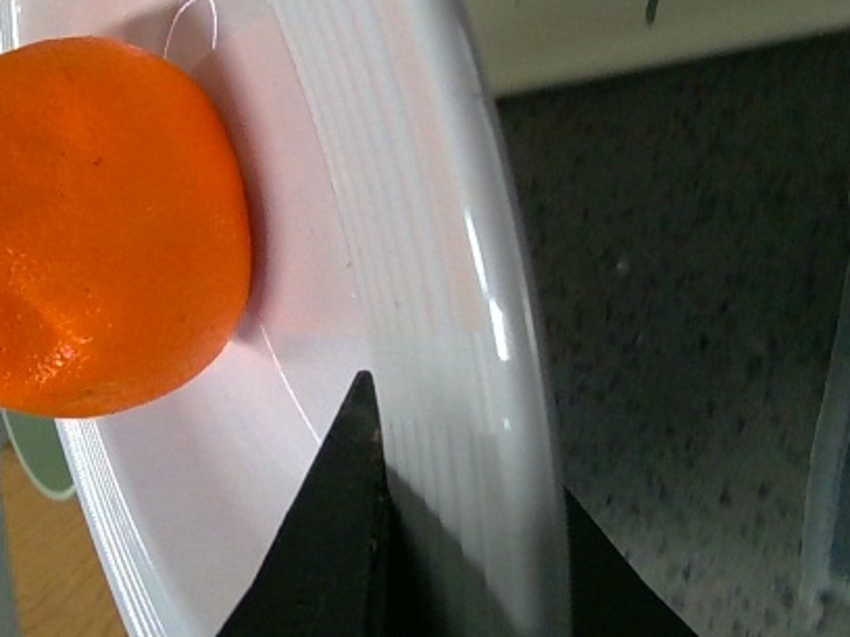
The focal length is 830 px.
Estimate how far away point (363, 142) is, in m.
0.067
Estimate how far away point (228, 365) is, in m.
0.188
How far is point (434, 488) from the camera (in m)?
0.070
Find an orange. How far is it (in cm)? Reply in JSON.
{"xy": [78, 225], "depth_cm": 13.9}
